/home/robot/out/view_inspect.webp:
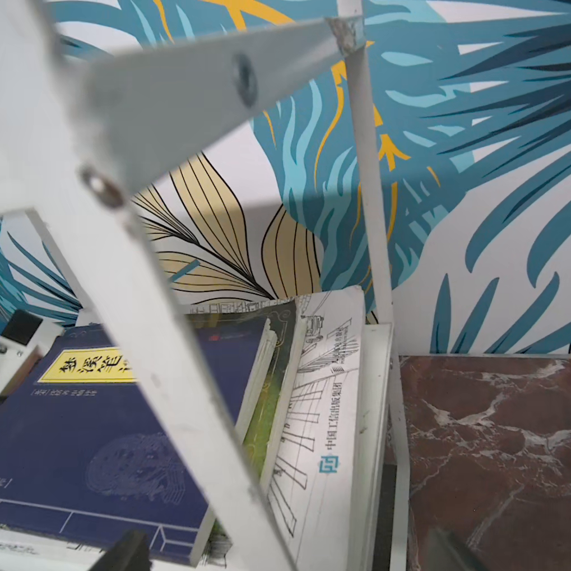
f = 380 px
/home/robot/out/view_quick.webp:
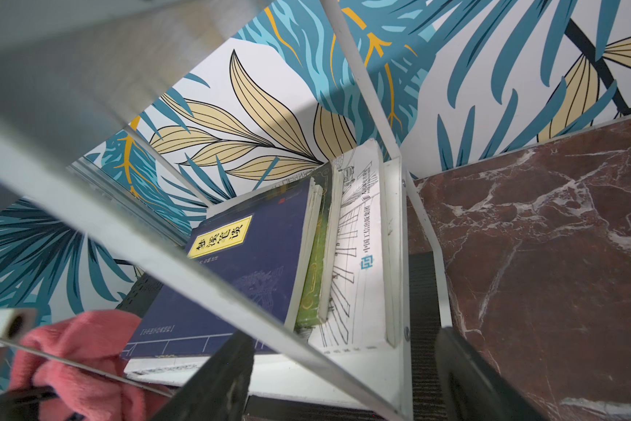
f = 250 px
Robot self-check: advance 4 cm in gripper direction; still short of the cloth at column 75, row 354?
Yes.

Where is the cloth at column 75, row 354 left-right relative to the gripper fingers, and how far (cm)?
The sideways correction needed to align the end effector with the cloth at column 75, row 354 is 26.5 cm to the left.

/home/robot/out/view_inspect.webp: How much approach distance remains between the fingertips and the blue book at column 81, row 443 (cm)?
The along-axis distance from the fingertips to the blue book at column 81, row 443 works out to 9.9 cm.

